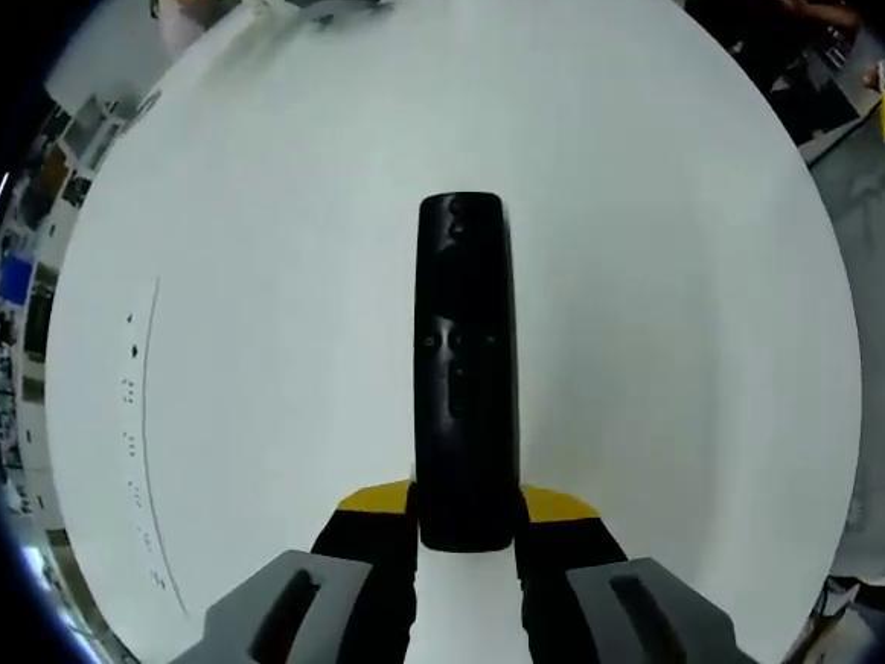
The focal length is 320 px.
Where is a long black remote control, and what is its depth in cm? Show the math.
Location: (463, 375)
Opposite edges: (415, 374), (517, 370)
Span in pixels = √((517 - 415)² + (374 - 370)²) = 102 px
Actual span ≈ 3.8 cm
Depth = focal length × actual span / span in pixels = 320 × 3.8 / 102 = 11.9 cm
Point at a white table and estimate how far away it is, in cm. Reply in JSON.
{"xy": [273, 238], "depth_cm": 16.0}
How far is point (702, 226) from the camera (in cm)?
14.9
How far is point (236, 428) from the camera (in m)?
0.139
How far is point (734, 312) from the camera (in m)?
0.138
